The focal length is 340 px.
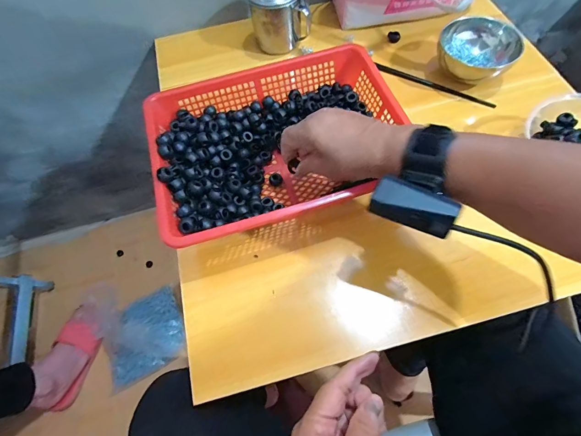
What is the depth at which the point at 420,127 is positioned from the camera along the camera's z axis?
302mm

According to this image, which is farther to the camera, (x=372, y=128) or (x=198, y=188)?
(x=198, y=188)

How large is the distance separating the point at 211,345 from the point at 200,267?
9.2 centimetres

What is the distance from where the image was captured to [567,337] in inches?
13.45

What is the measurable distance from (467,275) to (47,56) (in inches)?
29.30

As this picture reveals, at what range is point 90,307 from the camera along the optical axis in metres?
0.77

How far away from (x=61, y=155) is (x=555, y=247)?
0.93 meters

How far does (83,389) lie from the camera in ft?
2.63

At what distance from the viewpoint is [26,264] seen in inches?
37.94

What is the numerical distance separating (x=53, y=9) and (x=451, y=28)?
0.62m

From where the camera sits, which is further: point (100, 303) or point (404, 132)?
point (100, 303)

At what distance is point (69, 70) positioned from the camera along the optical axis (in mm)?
613

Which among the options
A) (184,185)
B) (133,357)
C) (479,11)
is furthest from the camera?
(133,357)

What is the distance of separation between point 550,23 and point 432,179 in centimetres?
82.8

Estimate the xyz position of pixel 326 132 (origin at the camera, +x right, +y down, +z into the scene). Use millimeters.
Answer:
(35, -83, 326)

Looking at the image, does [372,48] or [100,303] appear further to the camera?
[100,303]

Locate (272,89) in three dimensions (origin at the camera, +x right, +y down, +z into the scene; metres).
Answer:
(-0.025, -0.179, 0.467)

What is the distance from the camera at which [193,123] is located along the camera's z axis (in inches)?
16.89

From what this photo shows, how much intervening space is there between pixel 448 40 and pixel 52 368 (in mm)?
1008

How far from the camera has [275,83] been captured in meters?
0.46

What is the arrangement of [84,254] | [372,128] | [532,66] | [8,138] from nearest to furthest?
[372,128], [532,66], [8,138], [84,254]

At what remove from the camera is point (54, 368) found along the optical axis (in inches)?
29.63

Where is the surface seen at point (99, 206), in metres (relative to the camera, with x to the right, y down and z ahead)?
(-0.564, -0.033, 0.991)
